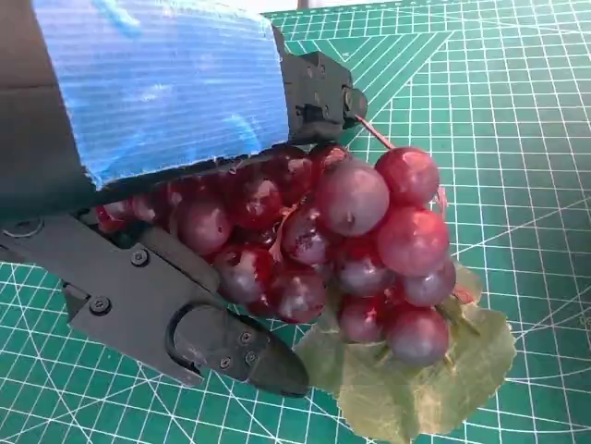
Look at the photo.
- What distance separates the grapes at <360, 250> from the camera, in inches? Answer in JSON.
- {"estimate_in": 4.0}
- What distance separates point <567, 112> from the camera, in inches? Answer in JSON.
- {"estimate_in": 6.5}
- What distance separates point <554, 396> from the camera, in inches? Answer in JSON.
- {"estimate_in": 4.2}
- What distance separates point <379, 336> from the camera, in inches? Answer in JSON.
- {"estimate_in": 4.3}
